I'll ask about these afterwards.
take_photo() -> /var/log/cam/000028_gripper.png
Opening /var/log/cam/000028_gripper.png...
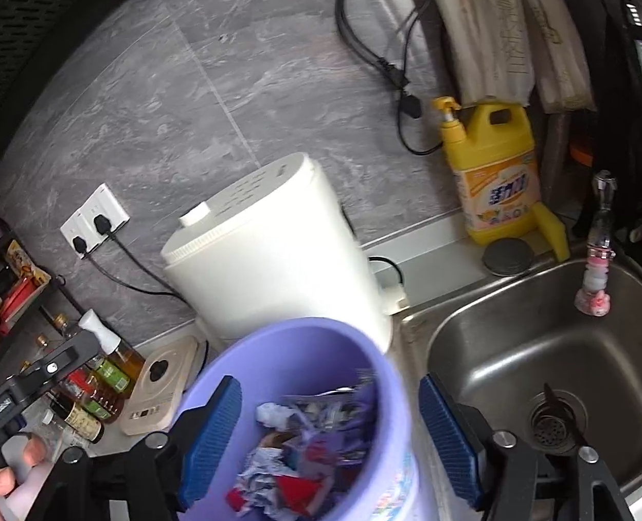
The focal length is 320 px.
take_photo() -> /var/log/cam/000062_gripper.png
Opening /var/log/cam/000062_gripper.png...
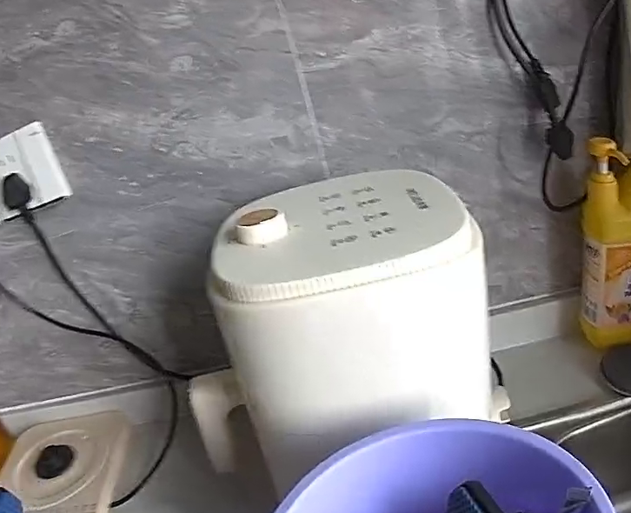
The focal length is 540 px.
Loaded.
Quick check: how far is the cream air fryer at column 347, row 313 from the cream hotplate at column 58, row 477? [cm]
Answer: 41.6 centimetres
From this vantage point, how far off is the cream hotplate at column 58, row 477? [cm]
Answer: 51.4 centimetres
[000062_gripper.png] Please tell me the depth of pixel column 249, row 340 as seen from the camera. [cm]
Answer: 34.7 centimetres
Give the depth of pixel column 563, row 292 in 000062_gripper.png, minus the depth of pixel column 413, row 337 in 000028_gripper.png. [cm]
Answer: 21.0 centimetres
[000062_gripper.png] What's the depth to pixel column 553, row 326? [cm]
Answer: 60.5 centimetres
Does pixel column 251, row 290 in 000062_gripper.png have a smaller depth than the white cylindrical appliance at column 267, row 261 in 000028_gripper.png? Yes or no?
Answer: No
